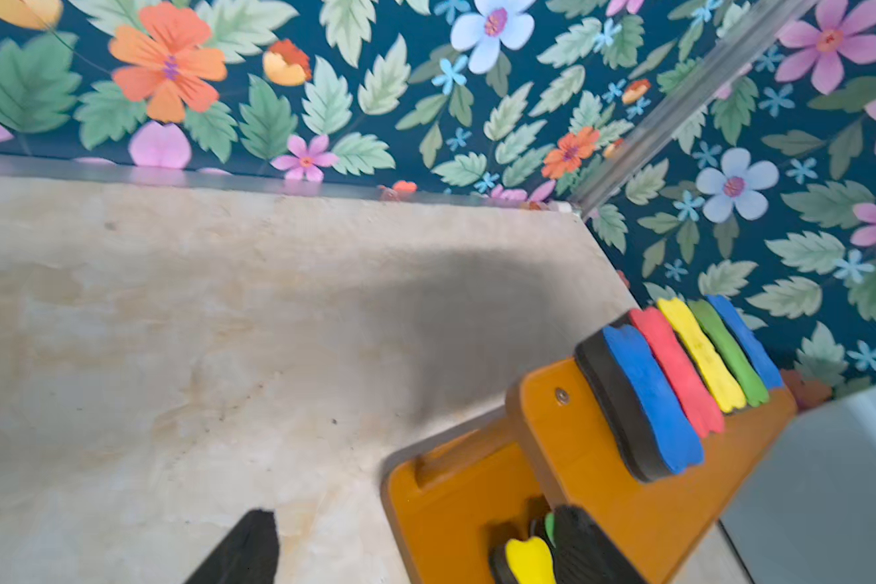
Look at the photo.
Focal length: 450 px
### How far must you still advance to be level with the yellow eraser located at (725, 389)? [centimetres]
13.0 cm

### Quick one: lateral offset from the jaws to the yellow eraser located at (725, 389)? [centimetres]
16.6 cm right

